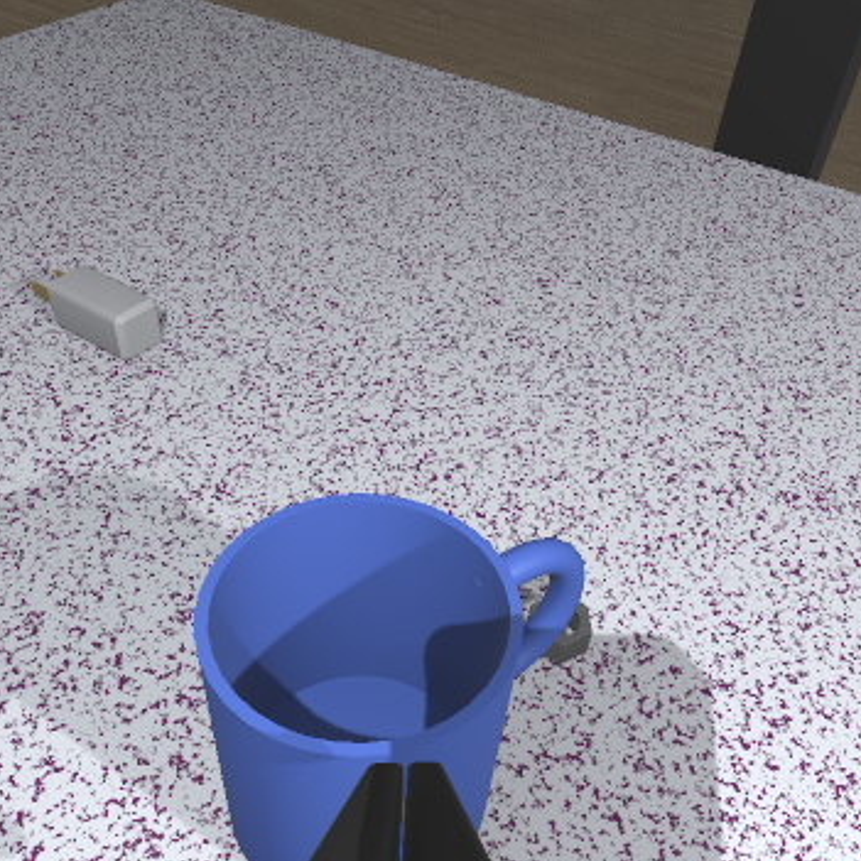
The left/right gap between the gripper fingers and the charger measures 135 mm left.
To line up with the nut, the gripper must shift right.
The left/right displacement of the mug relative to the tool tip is 18 mm left.
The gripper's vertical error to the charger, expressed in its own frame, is 33 mm up.
